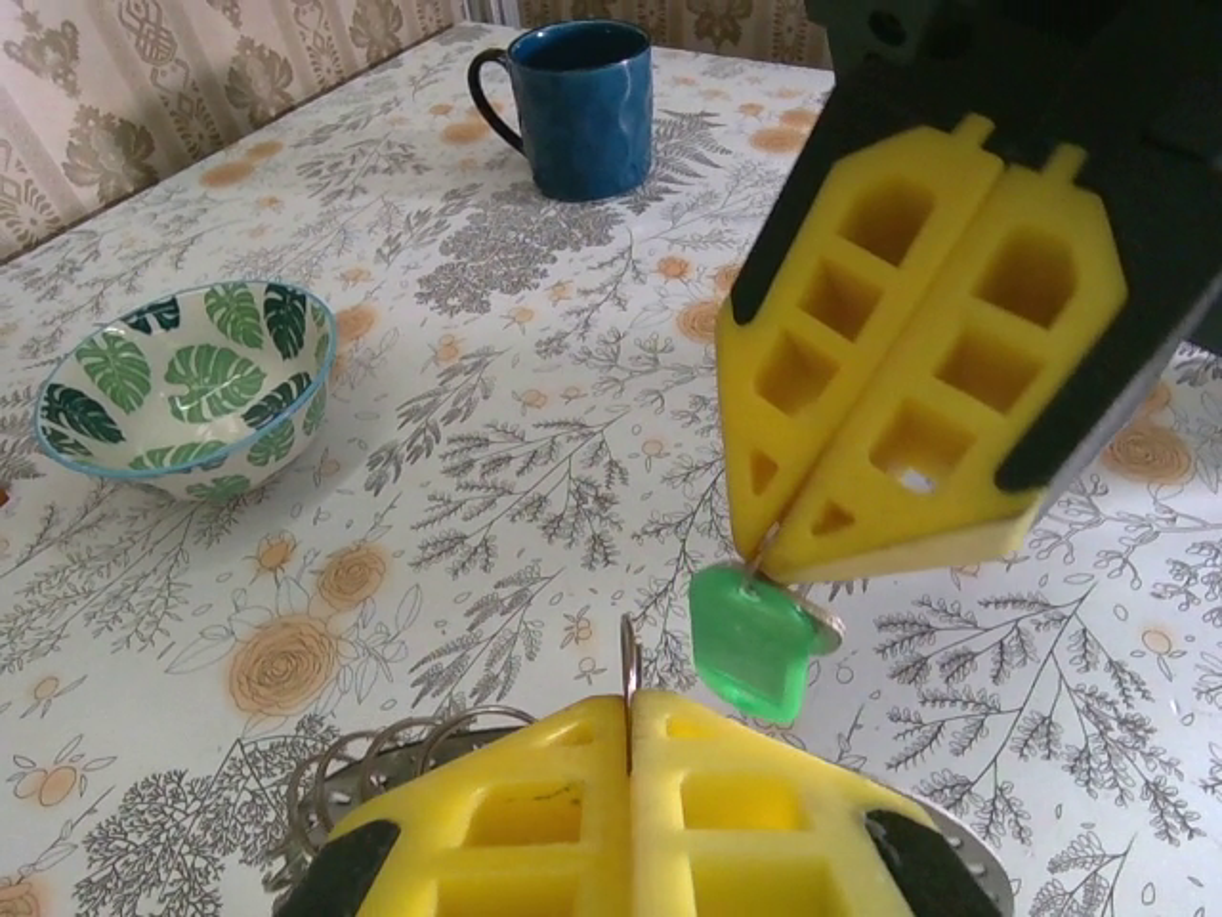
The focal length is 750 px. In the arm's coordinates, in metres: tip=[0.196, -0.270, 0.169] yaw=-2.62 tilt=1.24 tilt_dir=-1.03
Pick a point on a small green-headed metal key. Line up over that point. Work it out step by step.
Small green-headed metal key: at (753, 639)
Going straight down, the gripper lands: below the picture
Gap right in the picture ≈ 0.019 m
Gap up in the picture ≈ 0.019 m
Picture right, in the arm's axes = (cos(yaw), sin(yaw)) = (cos(-2.62), sin(-2.62)) = (-0.867, -0.498)
Picture up, in the arm's axes = (-sin(yaw), cos(yaw)) = (0.498, -0.867)
Move = gap right × picture right + gap up × picture up = 0.019 × (-0.867, -0.498) + 0.019 × (0.498, -0.867) = (-0.007, -0.026) m
New position = tip + move = (0.196, -0.270) + (-0.007, -0.026) = (0.189, -0.296) m
Distance to move = √((-0.007)² + (-0.026)²) = 0.027 m
Lined up before moving (within 0.02 m)? 0.027 ≥ 0.02, so no
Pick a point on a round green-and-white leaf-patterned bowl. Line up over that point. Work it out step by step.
Round green-and-white leaf-patterned bowl: at (210, 375)
Going straight down, the gripper lands: below the picture
Gap right in the picture ≈ -0.210 m
Gap up in the picture ≈ 0.242 m
Picture right, in the arm's axes = (cos(yaw), sin(yaw)) = (cos(-2.62), sin(-2.62)) = (-0.867, -0.498)
Picture up, in the arm's axes = (-sin(yaw), cos(yaw)) = (0.498, -0.867)
Move = gap right × picture right + gap up × picture up = -0.210 × (-0.867, -0.498) + 0.242 × (0.498, -0.867) = (0.303, -0.105) m
New position = tip + move = (0.196, -0.270) + (0.303, -0.105) = (0.499, -0.375) m
Distance to move = √(0.303² + (-0.105)²) = 0.321 m
Lined up before moving (within 0.02 m)? 0.321 ≥ 0.02, so no
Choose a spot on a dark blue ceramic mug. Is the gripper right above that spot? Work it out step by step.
Dark blue ceramic mug: at (590, 146)
Going straight down, the gripper lands: below the picture
Gap right in the picture ≈ -0.025 m
Gap up in the picture ≈ 0.418 m
Picture right, in the arm's axes = (cos(yaw), sin(yaw)) = (cos(-2.62), sin(-2.62)) = (-0.867, -0.498)
Picture up, in the arm's axes = (-sin(yaw), cos(yaw)) = (0.498, -0.867)
Move = gap right × picture right + gap up × picture up = -0.025 × (-0.867, -0.498) + 0.418 × (0.498, -0.867) = (0.230, -0.350) m
New position = tip + move = (0.196, -0.270) + (0.230, -0.350) = (0.426, -0.620) m
Distance to move = √(0.230² + (-0.350)²) = 0.419 m
Lined up (within 0.02 m)? 0.419 ≥ 0.02, so no
